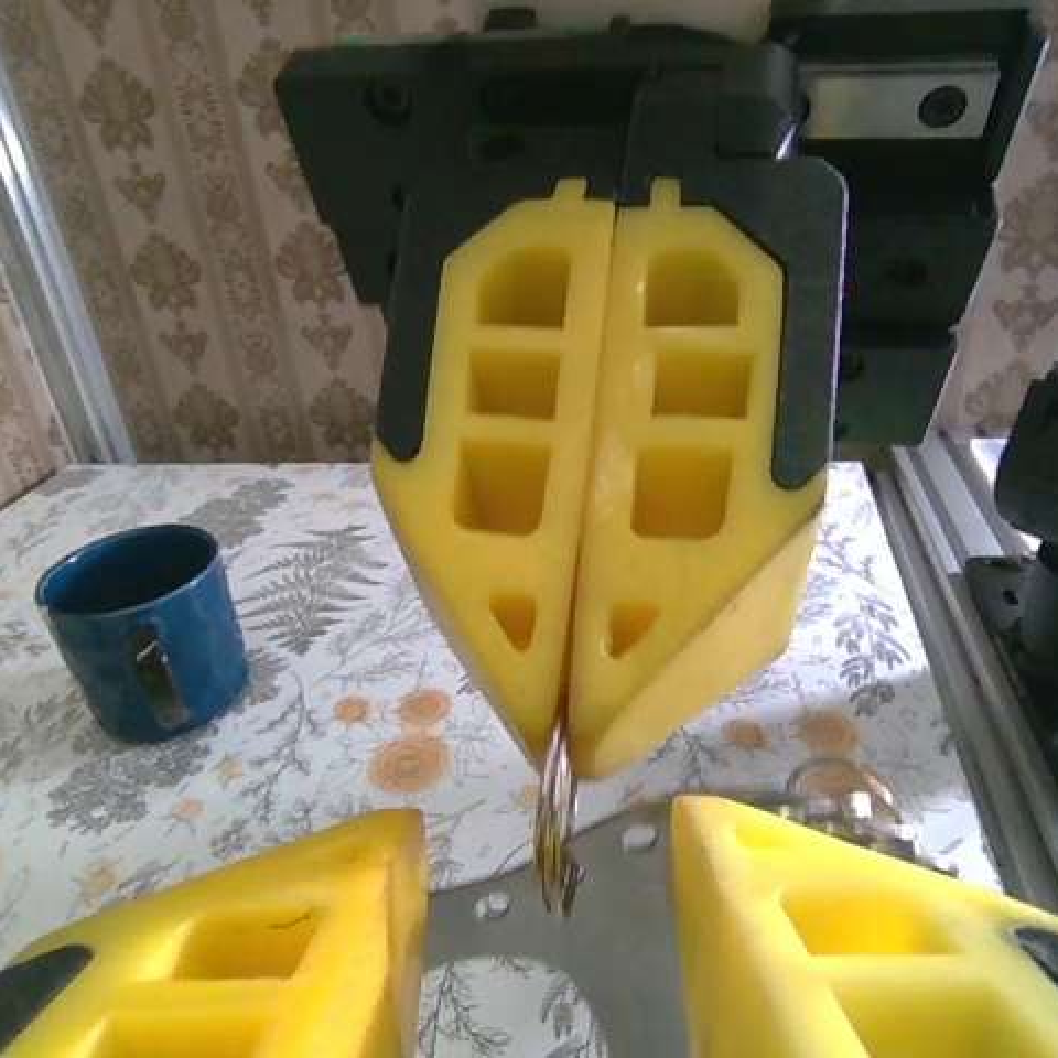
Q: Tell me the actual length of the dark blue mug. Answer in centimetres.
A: 11.5 centimeters
